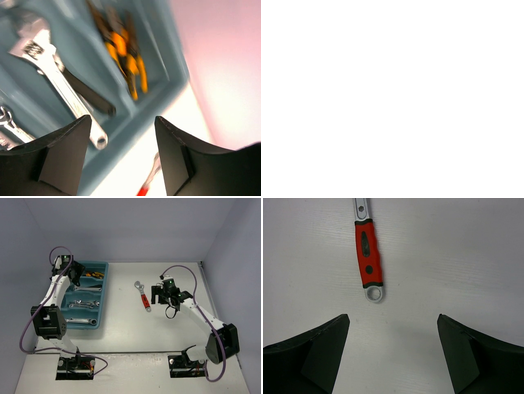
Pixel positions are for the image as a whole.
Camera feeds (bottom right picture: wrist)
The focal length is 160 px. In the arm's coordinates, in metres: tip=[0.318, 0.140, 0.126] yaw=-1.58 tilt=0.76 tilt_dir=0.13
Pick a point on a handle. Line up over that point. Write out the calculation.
Handle: at (368, 255)
Spot straight below the gripper: (403, 300)
Error right in the picture ≈ -0.054 m
Error up in the picture ≈ 0.073 m
Picture right, in the arm's axes = (cos(yaw), sin(yaw)) = (cos(-1.58), sin(-1.58)) = (-0.009, -1.000)
Picture up, in the arm's axes = (-sin(yaw), cos(yaw)) = (1.000, -0.009)
Move = error right * picture right + error up * picture up = -0.054 * (-0.009, -1.000) + 0.073 * (1.000, -0.009) = (0.073, 0.053) m
New position = tip + move = (0.318, 0.140) + (0.073, 0.053) = (0.391, 0.193) m
Distance to move = sqrt(0.073^2 + 0.053^2) = 0.090 m
Already lined up (within 0.02 m)? 0.090 >= 0.02, so no
